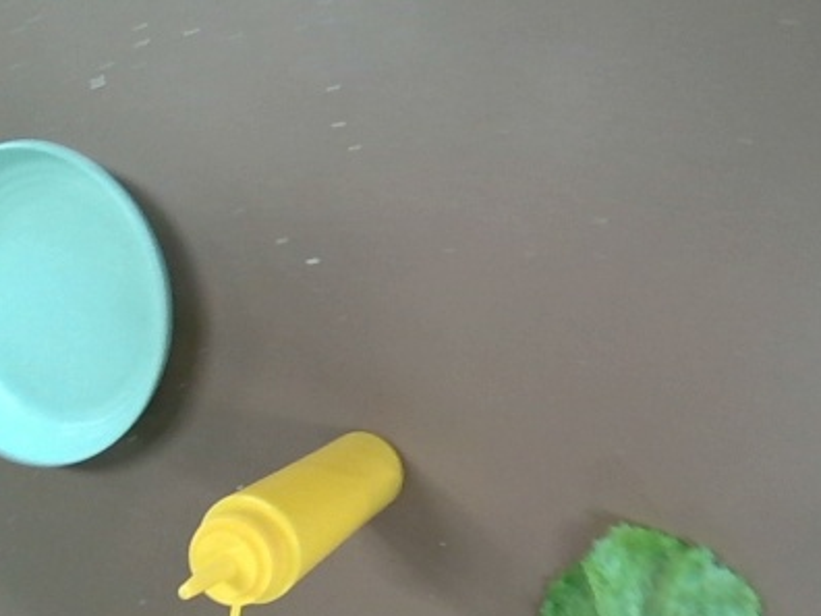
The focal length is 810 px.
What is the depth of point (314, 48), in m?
0.443
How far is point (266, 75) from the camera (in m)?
0.453
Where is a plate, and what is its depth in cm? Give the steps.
Location: (36, 274)
Edge pixels: (37, 142), (37, 465)
Size in pixels = 465 - 142 = 323 px
Physical size ≈ 20.0 cm
Distance = focal length * physical size / size in pixels = 810 * 20.0 / 323 = 50.2 cm
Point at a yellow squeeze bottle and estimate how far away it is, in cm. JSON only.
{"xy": [270, 529], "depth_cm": 32.7}
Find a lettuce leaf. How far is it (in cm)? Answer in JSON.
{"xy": [643, 585], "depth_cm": 40.8}
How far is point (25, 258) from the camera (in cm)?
51.2
